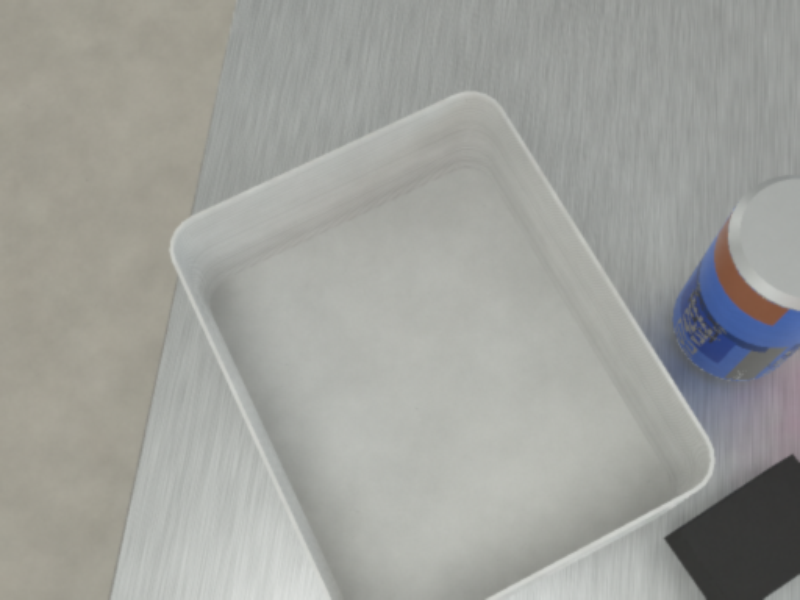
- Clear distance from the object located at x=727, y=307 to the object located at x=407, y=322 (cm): 4.1
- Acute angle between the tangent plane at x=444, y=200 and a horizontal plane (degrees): 0
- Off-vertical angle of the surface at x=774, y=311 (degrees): 1
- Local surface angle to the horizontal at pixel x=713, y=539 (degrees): 0
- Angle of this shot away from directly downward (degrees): 20
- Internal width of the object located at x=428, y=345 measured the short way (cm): 18.0
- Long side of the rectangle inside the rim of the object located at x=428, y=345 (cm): 22.5
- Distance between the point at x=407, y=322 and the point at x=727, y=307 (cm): 17.6
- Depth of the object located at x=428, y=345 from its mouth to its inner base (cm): 8.2
